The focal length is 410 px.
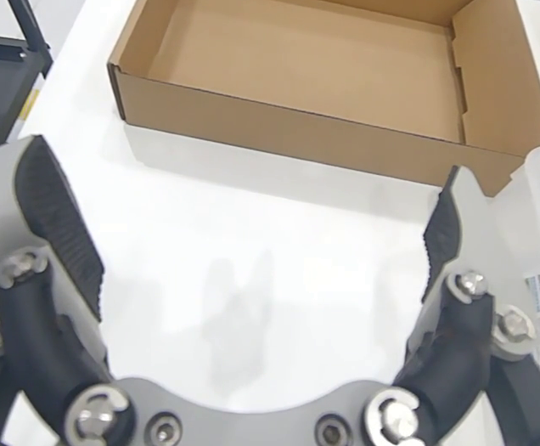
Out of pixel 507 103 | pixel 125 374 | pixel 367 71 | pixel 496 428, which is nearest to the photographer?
pixel 125 374

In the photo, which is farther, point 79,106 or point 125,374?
point 79,106

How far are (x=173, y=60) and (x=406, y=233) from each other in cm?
24.0

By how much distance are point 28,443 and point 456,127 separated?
15.53 inches

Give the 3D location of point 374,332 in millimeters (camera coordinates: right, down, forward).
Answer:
(68, 71, 290)

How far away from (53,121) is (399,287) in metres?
0.288

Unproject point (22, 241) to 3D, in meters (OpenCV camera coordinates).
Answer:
(-0.051, 0.004, 0.081)

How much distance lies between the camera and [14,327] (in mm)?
75

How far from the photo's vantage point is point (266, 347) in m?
0.273

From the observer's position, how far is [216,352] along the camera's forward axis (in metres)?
0.266

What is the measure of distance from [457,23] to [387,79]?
0.111 m

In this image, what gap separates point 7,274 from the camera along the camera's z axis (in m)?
0.079

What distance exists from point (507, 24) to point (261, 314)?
1.062 ft

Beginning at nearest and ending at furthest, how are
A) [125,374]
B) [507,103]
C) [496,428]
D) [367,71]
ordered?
[125,374]
[496,428]
[507,103]
[367,71]

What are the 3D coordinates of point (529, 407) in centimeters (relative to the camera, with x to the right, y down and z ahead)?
(4.8, 3.4, 8.5)

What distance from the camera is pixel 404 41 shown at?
40.5cm

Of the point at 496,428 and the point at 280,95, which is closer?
the point at 496,428

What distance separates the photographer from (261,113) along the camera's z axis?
0.275 m

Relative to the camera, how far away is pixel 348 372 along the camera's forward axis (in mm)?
278

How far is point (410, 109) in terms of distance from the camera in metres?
0.373

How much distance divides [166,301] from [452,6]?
1.297 feet

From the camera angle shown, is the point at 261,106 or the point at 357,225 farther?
the point at 357,225

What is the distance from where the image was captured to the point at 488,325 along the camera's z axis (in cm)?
8.3
